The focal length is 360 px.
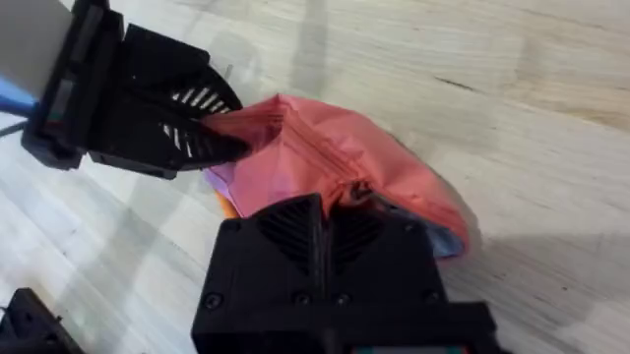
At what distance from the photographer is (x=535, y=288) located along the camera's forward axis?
22.1 centimetres

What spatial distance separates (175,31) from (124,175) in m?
0.173

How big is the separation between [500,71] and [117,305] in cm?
40.6

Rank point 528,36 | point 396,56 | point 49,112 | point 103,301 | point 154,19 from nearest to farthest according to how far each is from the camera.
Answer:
point 49,112, point 528,36, point 396,56, point 103,301, point 154,19

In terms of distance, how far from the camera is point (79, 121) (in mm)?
181

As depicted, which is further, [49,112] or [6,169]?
[6,169]

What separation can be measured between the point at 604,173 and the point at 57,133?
0.307 m

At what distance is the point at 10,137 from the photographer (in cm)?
51.5

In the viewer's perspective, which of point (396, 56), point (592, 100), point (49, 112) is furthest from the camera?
point (396, 56)

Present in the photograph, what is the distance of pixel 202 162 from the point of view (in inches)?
9.17

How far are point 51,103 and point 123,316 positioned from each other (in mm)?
258

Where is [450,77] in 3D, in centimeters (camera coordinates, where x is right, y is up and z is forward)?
(9.8, 7.1, 26.9)

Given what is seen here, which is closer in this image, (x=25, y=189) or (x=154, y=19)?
(x=154, y=19)

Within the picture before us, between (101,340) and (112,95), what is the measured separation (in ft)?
0.947

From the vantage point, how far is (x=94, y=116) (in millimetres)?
190

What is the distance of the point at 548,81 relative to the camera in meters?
0.241

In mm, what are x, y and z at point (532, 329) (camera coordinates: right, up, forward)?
(129, -96, 217)

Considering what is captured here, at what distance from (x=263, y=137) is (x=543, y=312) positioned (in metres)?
0.211

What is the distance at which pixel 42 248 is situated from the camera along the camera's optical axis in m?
0.433

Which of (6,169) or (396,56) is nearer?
(396,56)

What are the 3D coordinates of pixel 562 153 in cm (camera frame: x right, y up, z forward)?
(15.5, 1.2, 22.9)

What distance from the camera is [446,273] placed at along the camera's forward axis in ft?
0.798

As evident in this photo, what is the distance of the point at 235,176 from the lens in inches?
10.20
